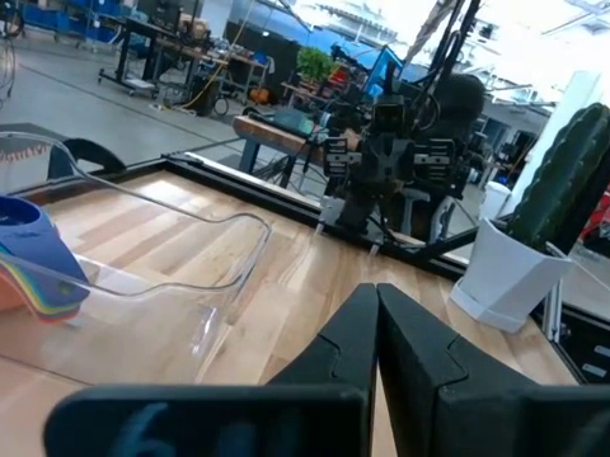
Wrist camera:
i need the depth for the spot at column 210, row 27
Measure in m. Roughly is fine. Around 5.1 meters.
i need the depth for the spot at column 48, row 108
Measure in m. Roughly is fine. Around 4.0 meters.
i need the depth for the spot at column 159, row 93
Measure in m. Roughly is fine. Around 5.5 meters.
